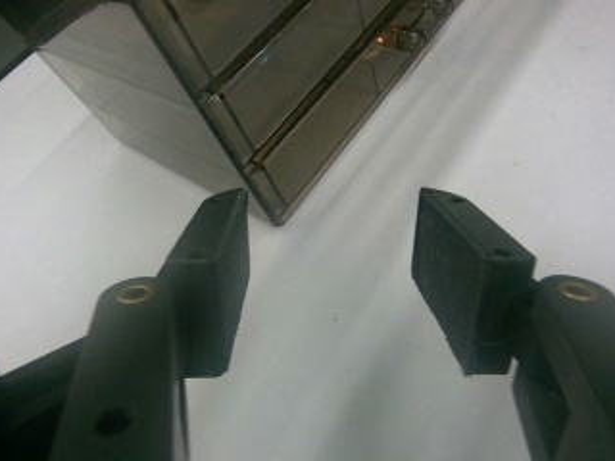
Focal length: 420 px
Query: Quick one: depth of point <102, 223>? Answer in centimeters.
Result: 21.4 centimeters
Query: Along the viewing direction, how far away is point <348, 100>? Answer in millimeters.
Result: 180 millimeters
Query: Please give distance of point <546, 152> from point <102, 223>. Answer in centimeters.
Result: 20.8 centimeters
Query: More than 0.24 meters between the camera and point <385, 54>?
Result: no
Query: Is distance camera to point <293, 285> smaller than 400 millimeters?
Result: yes
